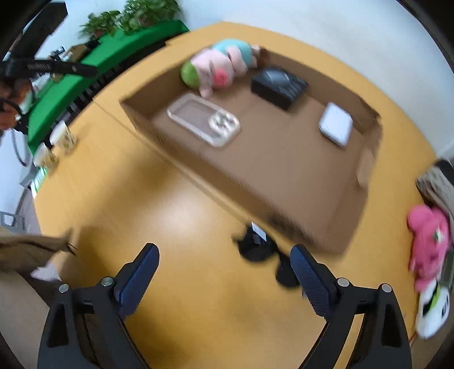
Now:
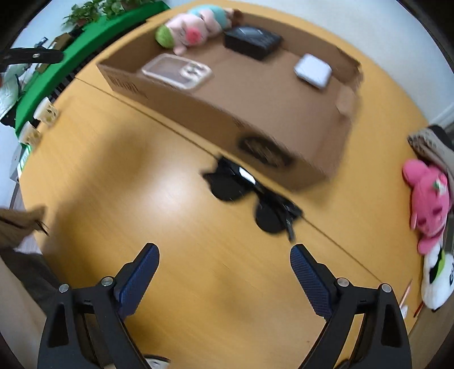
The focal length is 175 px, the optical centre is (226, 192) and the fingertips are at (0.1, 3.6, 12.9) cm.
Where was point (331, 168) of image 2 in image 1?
[344, 246]
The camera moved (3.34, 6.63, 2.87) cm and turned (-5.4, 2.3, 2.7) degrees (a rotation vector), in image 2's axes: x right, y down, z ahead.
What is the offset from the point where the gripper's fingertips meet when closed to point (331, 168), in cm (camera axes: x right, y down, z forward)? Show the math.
Match in image 1: (344, 246)
Lens distortion: too large to triangulate
Depth by eye ≈ 15.1 cm
Right of the camera ≈ 10.6 cm
Down from the camera ≈ -2.4 cm
From the fingertips = (right, down, depth) − fingertips = (10.6, -2.4, 15.1) − (0.1, 3.6, 12.9) = (10.5, -6.0, 2.2) cm
Is that point where the fingertips would close? no
